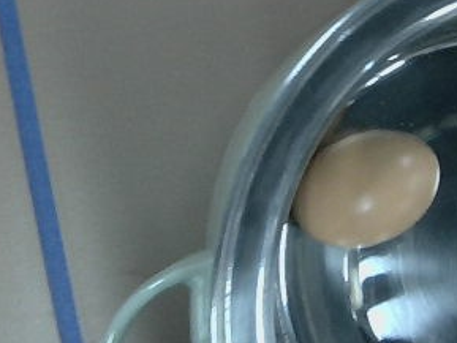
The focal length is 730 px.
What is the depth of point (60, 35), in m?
0.342
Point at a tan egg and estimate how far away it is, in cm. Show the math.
Location: (369, 185)
Edge pixels: (366, 131), (366, 245)
Span in pixels = 245 - 131 = 114 px
True span ~ 4.4 cm
Depth = focal length * true span / span in pixels = 730 * 4.4 / 114 = 28.2 cm
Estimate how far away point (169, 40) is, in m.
0.345
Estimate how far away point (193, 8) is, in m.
0.346
